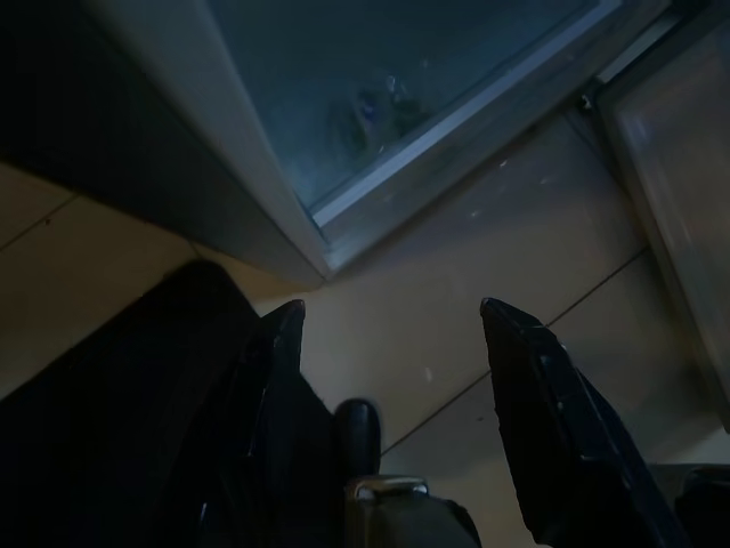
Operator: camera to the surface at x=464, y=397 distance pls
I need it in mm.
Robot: 669 mm
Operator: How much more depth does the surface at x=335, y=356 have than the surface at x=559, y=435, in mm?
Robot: 595 mm
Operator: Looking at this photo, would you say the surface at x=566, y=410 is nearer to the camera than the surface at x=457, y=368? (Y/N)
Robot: Y
